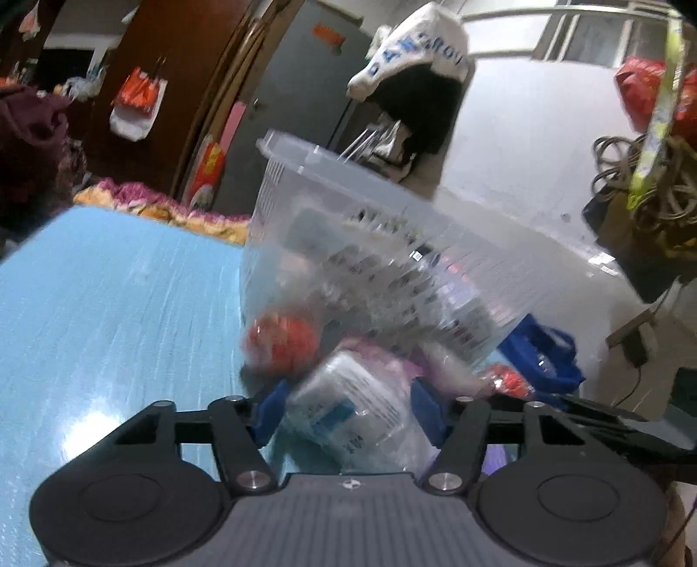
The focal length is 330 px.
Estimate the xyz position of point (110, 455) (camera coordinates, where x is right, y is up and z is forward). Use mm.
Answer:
(-56, -34, 56)

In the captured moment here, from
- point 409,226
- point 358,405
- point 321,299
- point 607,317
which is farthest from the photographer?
point 607,317

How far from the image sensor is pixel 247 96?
2.057 m

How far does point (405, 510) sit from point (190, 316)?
0.200 meters

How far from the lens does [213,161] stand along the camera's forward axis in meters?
2.120

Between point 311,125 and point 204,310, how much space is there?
2632 mm

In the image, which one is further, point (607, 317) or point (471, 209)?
point (471, 209)

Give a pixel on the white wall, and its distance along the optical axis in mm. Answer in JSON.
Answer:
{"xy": [522, 152], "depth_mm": 897}

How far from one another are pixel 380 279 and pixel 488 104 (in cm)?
129.3

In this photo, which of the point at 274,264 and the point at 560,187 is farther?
the point at 560,187

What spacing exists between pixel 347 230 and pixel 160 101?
2.279 m

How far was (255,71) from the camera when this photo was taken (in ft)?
6.500

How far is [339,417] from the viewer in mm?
142

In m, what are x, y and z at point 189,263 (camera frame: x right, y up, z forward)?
(-0.144, 0.042, 0.266)

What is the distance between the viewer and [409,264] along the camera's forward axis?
0.684ft

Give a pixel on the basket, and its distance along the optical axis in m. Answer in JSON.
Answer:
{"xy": [304, 209], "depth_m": 0.177}

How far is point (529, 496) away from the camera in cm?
5.1

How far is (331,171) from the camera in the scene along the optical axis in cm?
15.6

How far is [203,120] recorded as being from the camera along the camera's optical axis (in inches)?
77.17
